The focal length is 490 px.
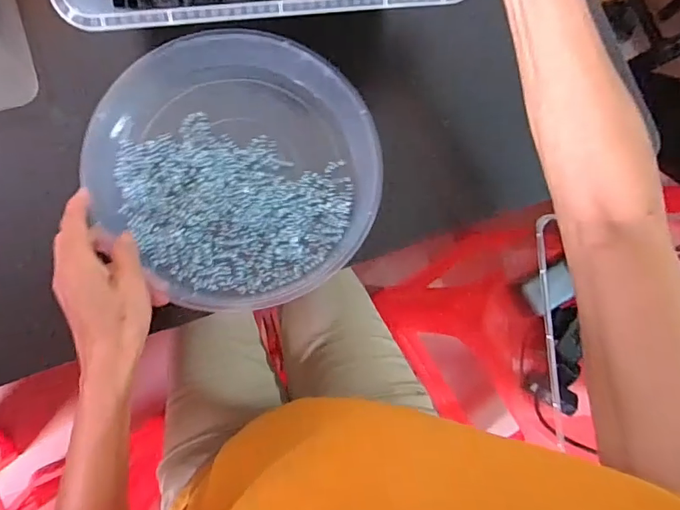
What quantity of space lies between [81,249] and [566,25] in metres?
0.368

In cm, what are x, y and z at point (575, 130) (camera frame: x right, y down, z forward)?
(16.0, -8.5, 33.7)

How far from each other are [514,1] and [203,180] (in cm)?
27.5

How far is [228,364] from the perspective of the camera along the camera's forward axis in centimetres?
59.1

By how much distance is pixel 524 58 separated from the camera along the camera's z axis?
0.356 meters

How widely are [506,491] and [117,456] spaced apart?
9.81 inches

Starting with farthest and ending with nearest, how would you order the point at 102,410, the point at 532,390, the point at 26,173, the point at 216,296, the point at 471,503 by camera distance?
1. the point at 532,390
2. the point at 26,173
3. the point at 216,296
4. the point at 102,410
5. the point at 471,503

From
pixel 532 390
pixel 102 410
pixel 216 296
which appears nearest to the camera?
pixel 102 410

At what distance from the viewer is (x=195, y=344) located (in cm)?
59.2

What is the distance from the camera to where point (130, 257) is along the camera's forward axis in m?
0.356

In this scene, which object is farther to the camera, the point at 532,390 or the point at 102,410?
the point at 532,390

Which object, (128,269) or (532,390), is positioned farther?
(532,390)

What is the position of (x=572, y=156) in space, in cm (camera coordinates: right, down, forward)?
(16.0, -6.8, 34.2)

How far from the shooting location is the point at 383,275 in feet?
4.037

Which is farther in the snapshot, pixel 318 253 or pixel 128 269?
pixel 318 253

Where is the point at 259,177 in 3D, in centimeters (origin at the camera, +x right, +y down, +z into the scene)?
(-7.1, -6.8, 41.9)

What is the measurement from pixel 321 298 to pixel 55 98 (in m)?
0.369

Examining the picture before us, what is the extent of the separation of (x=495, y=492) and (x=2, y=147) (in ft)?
1.559

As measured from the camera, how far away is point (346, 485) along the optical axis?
1.014 feet

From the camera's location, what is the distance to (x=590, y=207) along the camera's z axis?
1.117 feet

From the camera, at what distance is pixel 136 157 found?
0.407 metres

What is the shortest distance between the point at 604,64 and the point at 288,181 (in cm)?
25.1

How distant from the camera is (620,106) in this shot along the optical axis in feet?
1.087
